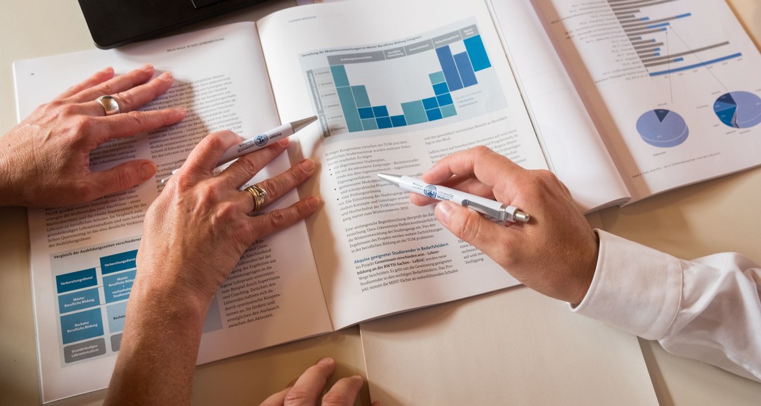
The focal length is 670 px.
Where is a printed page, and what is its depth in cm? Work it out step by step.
Pixel: (115, 221)
Opposite edges: (105, 386), (200, 32)
Apparent span = sqrt((200 - 105)**2 + (386 - 32)**2) = 367 px
Physical span ~ 30.9 cm
Depth = focal length * physical span / apparent span = 670 * 30.9 / 367 = 56.4 cm
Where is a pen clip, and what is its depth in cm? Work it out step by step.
Pixel: (486, 210)
Opposite edges: (463, 201), (505, 218)
Apparent span = sqrt((505 - 463)**2 + (218 - 201)**2) = 45 px
Physical span ~ 3.5 cm
Depth = focal length * physical span / apparent span = 670 * 3.5 / 45 = 52.1 cm
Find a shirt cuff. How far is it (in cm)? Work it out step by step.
Pixel: (633, 288)
Opposite edges: (595, 231), (670, 325)
Apparent span = sqrt((670 - 595)**2 + (325 - 231)**2) = 120 px
Physical span ~ 9.1 cm
Depth = focal length * physical span / apparent span = 670 * 9.1 / 120 = 50.8 cm
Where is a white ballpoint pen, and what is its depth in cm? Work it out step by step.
Pixel: (259, 141)
Opposite edges: (162, 183), (316, 117)
Apparent span = sqrt((316 - 162)**2 + (183 - 117)**2) = 168 px
Physical span ~ 14.6 cm
Depth = focal length * physical span / apparent span = 670 * 14.6 / 168 = 58.2 cm
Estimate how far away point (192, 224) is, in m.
0.537
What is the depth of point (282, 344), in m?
0.542
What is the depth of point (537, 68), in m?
0.618
